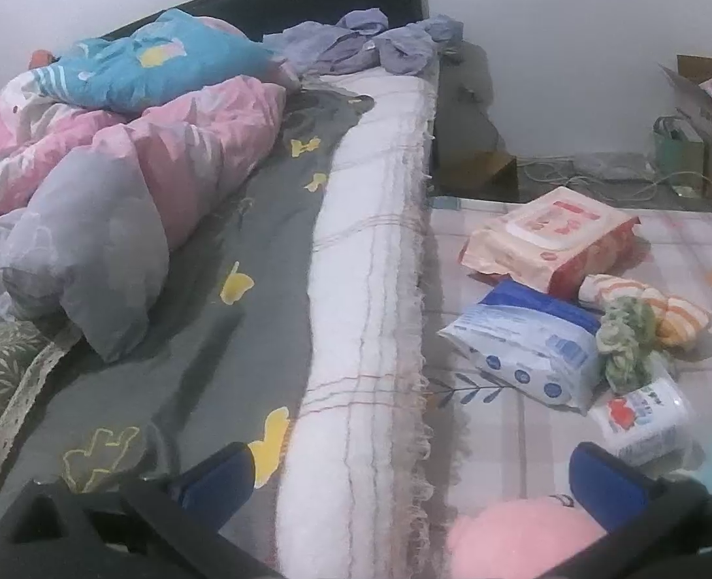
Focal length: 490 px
Question: From where this photo was taken, how far away is the pink plush toy at (516, 542)?
(a) 0.202 meters (b) 0.127 meters
Answer: a

Question: Range to the small white tissue pack at (647, 417)?
(a) 0.137 meters (b) 0.271 meters (c) 0.538 meters
Answer: b

Question: Camera-to-pixel (114, 264) range?
(a) 0.835 meters (b) 0.448 meters (c) 0.240 meters
Answer: b

Question: What's the depth to the bed at (212, 293)?
(a) 0.524 meters (b) 0.331 meters (c) 0.209 meters
Answer: a

Question: What's the depth to the pink quilt at (114, 163)?
(a) 0.804 meters (b) 0.479 meters
Answer: b

Question: What depth would a depth sensor at the camera report for the blue-white soft pack at (529, 349)?
(a) 0.239 meters (b) 0.356 meters
Answer: b

Question: Is pixel (485, 419) further back in the scene than pixel (87, 309)?
(a) No (b) Yes
Answer: a

